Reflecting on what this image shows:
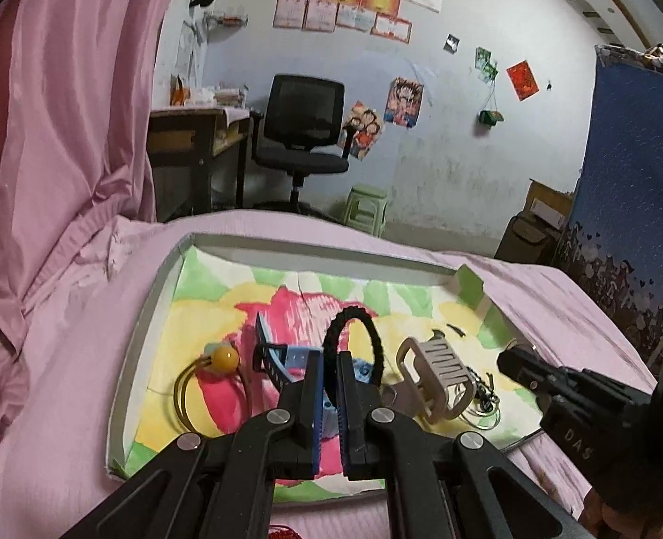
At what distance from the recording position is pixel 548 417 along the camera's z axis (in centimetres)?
9.2

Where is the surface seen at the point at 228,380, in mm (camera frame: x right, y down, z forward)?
(-67, 72, 170)

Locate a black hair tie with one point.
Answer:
(375, 335)

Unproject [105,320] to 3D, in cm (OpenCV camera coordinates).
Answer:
(-18.9, 3.9, 18.4)

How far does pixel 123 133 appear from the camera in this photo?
1.776ft

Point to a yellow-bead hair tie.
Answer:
[225, 358]

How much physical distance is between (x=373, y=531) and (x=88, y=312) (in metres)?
0.273

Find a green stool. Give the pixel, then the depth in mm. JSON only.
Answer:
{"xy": [368, 203], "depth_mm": 1818}

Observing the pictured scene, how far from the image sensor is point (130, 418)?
109mm

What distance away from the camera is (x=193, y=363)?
0.163 m

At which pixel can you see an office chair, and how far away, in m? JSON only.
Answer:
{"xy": [305, 138], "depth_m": 1.605}

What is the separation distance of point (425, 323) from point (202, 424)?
0.231m

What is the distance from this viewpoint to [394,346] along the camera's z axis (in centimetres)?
24.2

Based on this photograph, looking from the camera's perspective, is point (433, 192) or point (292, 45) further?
point (433, 192)

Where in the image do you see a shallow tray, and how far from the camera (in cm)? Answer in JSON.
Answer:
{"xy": [145, 316], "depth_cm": 16.1}

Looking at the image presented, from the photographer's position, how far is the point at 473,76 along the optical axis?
165.5 cm

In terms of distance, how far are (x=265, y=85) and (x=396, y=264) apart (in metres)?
1.765

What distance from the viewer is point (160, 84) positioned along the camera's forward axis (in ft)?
2.986

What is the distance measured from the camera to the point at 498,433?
0.169 meters

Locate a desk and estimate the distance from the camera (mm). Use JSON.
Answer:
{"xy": [192, 138], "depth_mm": 698}

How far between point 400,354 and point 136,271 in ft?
0.889

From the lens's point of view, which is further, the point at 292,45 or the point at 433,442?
the point at 292,45
